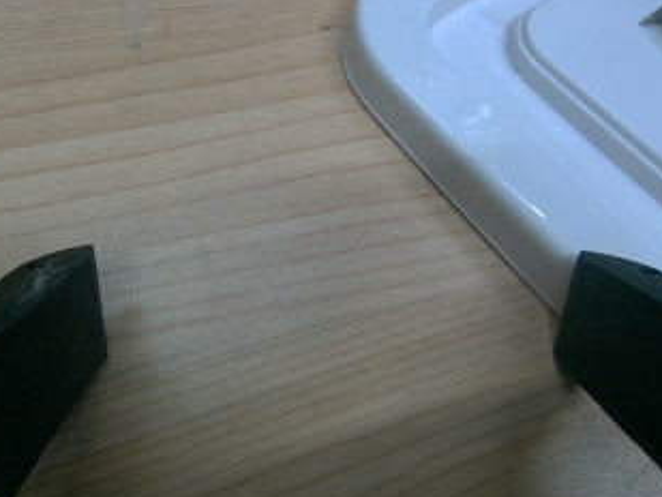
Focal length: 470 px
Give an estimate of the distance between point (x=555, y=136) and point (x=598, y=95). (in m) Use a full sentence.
A string stretched from point (x=555, y=136) to point (x=598, y=95) would measure 0.014 m.
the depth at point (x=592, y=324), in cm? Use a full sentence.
The range from the camera to point (x=592, y=324) is 7.9 cm.
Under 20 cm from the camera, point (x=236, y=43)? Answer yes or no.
yes
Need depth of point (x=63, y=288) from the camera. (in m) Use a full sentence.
Point (x=63, y=288) appears at a camera distance of 0.070 m.
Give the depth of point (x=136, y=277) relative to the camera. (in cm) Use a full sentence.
In this image, the depth of point (x=136, y=277) is roughly 10.0 cm.
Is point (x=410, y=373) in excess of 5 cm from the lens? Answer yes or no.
yes
